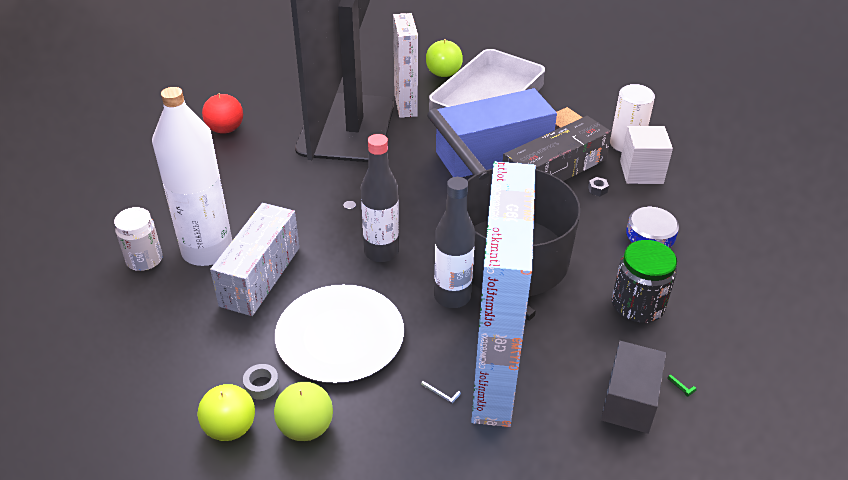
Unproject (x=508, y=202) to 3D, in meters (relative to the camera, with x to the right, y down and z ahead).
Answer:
(0.106, -0.047, 1.046)

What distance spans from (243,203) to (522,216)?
2.183ft

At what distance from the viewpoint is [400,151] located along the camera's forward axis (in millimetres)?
1637

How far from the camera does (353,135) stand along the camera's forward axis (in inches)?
65.25

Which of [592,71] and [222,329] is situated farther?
[592,71]

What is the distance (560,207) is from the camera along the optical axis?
1416 mm

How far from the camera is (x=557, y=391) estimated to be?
121.3 cm

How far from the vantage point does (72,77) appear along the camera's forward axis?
1823mm

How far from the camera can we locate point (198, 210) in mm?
1318

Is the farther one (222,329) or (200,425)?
(222,329)

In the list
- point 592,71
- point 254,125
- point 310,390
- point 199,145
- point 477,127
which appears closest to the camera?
point 310,390

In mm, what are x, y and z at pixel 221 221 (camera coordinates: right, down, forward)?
(-331, -30, 1364)

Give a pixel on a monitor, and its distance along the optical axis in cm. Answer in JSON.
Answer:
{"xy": [322, 75], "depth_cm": 141.5}

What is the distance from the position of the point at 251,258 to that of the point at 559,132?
2.089 feet

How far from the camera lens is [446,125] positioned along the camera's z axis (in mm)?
1466

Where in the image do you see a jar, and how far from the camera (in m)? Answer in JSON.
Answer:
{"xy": [644, 281], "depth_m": 1.251}

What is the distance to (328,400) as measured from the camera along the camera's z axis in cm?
113.1

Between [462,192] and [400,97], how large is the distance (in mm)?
553

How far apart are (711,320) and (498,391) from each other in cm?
41.5
